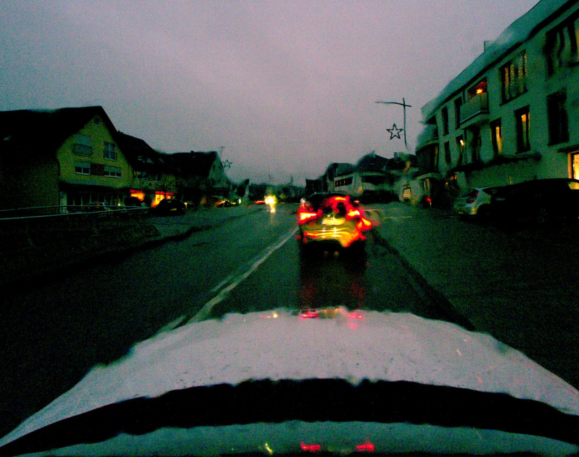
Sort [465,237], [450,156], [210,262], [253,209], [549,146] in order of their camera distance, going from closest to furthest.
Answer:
[210,262]
[465,237]
[549,146]
[450,156]
[253,209]

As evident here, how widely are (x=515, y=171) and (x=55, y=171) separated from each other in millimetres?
38917

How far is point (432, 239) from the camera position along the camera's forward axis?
30.4 ft

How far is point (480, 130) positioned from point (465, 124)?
4.07 feet

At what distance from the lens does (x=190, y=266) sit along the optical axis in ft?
23.5

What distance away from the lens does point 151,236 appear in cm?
1096

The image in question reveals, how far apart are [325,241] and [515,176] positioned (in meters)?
15.5

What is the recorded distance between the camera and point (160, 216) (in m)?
24.7

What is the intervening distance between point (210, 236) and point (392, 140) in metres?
16.0

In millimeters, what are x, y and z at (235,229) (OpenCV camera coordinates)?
(-2400, 15, 14198)

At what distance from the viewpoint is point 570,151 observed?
12.7 m

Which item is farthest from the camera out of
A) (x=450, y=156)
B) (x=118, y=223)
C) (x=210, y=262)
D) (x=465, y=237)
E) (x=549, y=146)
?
(x=450, y=156)

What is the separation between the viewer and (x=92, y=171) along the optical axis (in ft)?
117

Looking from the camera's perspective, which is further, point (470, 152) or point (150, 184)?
point (150, 184)

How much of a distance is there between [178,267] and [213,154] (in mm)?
67710

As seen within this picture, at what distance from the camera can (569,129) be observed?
12451mm

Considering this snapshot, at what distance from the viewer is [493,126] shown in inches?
729

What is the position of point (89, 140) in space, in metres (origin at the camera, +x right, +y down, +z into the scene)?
(-22.32, -9.95, 35.11)

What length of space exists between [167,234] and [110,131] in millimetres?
33807

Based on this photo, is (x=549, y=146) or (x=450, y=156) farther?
(x=450, y=156)

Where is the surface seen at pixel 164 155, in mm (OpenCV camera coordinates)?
(-11653, -6887, 28969)

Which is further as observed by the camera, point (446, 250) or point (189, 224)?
point (189, 224)

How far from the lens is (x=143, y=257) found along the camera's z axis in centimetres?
842
